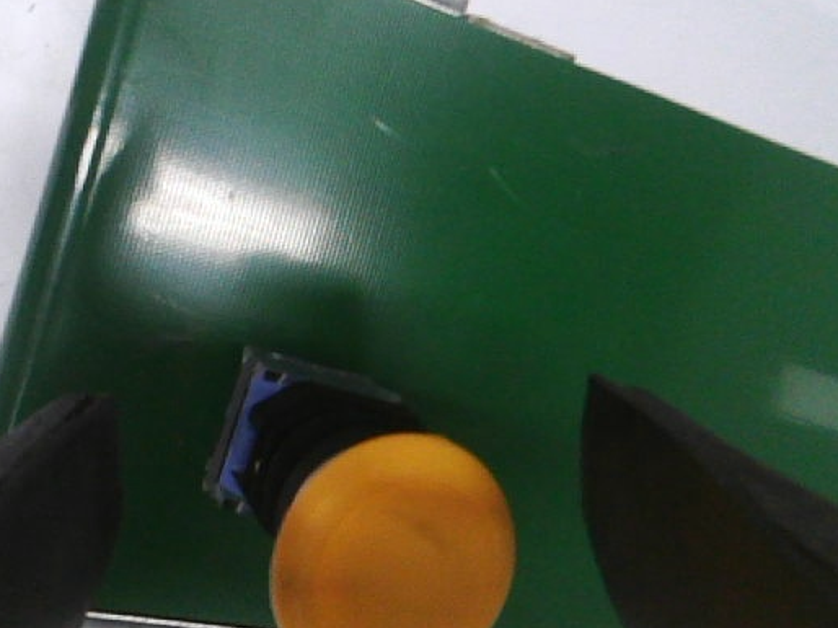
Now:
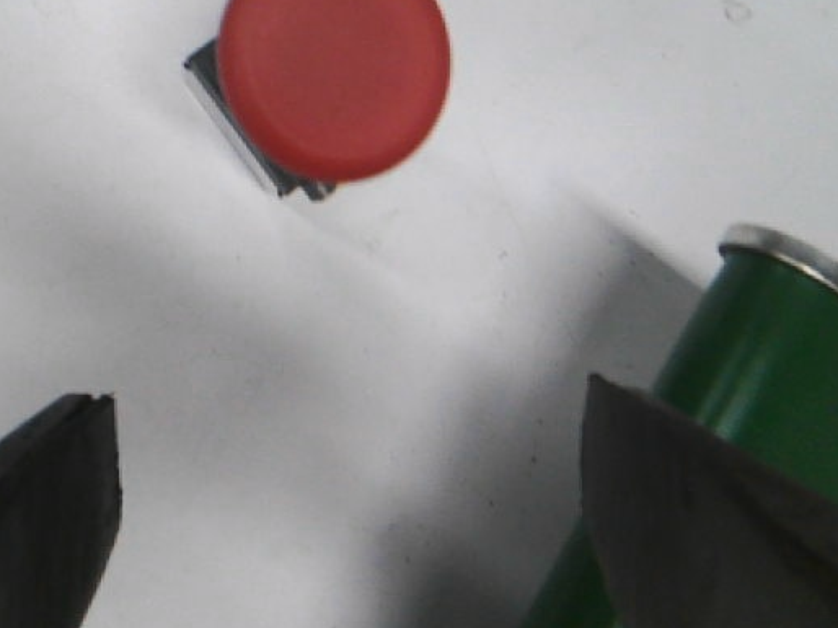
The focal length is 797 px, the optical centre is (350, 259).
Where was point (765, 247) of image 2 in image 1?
out of view
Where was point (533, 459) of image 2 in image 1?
hidden
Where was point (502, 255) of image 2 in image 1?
[31, 7]
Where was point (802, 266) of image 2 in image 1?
out of view
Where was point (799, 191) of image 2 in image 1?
out of view
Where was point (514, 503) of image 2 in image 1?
hidden
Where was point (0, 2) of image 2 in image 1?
out of view
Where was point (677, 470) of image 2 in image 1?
on the gripper
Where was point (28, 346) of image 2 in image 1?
out of view
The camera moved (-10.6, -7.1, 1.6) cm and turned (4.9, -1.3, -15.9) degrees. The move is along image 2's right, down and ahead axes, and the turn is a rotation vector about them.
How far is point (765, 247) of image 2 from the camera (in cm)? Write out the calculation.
In image 1: out of view, so can't triangulate
Estimated depth ≈ 16.1 cm
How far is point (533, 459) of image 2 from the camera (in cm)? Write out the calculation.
In image 1: hidden, so can't triangulate
Estimated depth ≈ 22.4 cm
